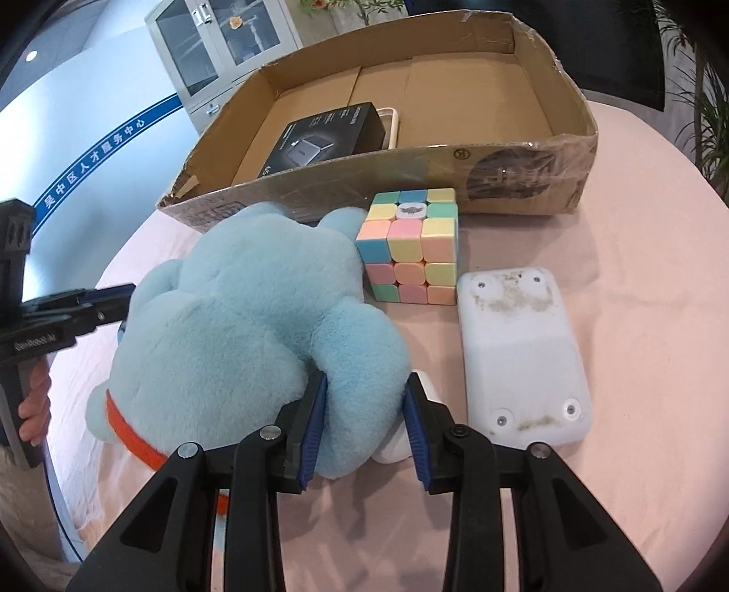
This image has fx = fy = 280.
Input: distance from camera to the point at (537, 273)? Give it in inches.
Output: ~5.8 in
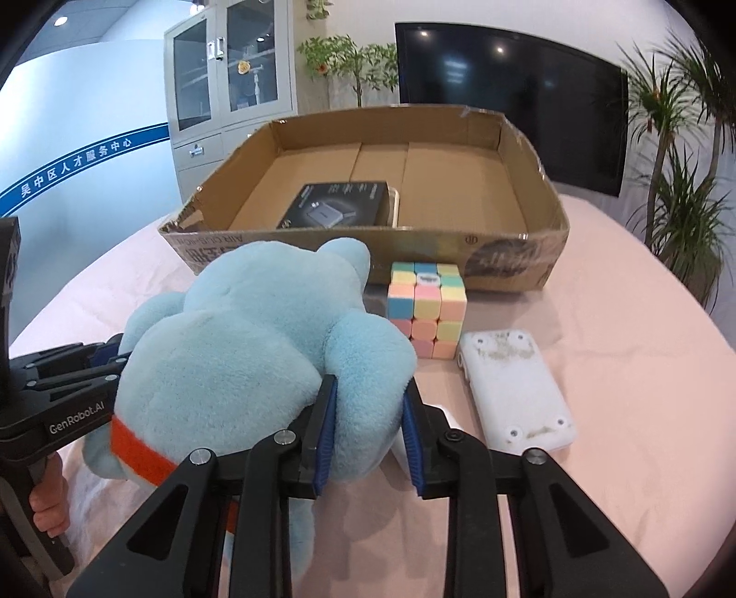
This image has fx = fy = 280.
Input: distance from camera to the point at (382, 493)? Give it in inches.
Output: ~5.3 in
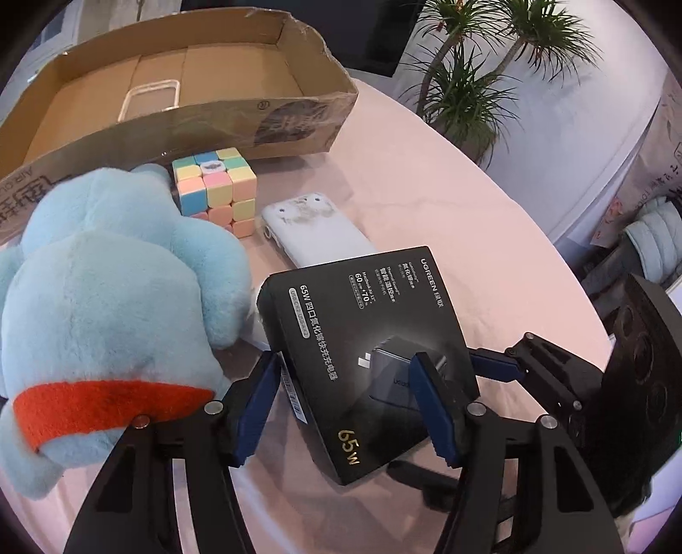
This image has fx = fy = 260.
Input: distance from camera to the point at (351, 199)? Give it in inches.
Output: ~10.8 in
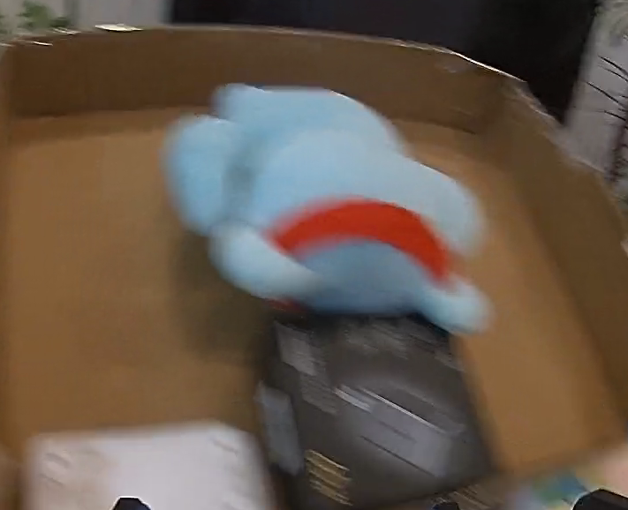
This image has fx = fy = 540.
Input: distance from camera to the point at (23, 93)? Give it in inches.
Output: ~13.4 in
